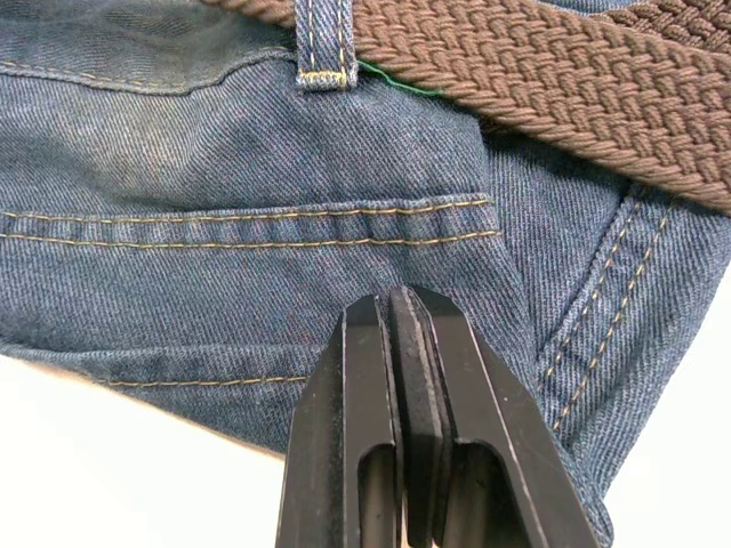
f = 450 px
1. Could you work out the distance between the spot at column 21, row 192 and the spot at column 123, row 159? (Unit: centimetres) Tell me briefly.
I get 3.1 cm.
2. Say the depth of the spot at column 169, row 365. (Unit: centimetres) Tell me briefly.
About 10.3 cm from the camera.
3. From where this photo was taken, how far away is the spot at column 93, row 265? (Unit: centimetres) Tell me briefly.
Its depth is about 11.2 cm.
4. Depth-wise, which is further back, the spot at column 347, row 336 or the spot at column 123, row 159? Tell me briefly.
The spot at column 123, row 159 is further away.
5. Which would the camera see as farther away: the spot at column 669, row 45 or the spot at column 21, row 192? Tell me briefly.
The spot at column 21, row 192 sits farther back.
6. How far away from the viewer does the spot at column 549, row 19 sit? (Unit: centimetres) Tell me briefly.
Somewhere near 9.9 cm.
